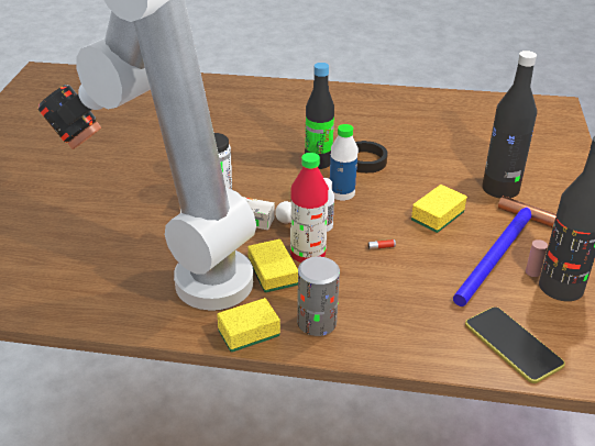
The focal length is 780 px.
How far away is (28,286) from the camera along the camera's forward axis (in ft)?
4.504

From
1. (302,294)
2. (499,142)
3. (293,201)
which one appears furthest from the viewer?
(499,142)

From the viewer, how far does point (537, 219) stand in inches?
60.32

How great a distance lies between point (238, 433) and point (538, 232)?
85.9 cm

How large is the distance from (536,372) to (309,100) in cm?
70.7

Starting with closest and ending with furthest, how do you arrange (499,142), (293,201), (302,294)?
(302,294), (293,201), (499,142)

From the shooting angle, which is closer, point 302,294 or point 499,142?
point 302,294

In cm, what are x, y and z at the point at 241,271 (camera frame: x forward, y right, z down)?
(136.1, -9.8, 8.6)

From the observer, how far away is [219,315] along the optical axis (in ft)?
4.155

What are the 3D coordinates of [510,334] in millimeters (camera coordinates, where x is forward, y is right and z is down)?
(1290, 346, 181)

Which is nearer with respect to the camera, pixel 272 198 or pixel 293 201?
pixel 293 201

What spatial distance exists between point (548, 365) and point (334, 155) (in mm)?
563

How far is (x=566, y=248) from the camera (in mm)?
1305

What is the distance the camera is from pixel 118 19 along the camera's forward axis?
1.126m

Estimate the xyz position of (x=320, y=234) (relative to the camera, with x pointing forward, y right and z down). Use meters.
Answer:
(1.402, 0.041, 0.021)

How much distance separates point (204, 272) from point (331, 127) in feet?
1.670

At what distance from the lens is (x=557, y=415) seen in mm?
1950

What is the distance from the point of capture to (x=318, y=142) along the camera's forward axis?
5.398 feet

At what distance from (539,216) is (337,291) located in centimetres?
50.6

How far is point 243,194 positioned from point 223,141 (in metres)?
0.132

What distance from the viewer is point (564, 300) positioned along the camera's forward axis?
136.6cm

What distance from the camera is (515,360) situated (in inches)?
48.98
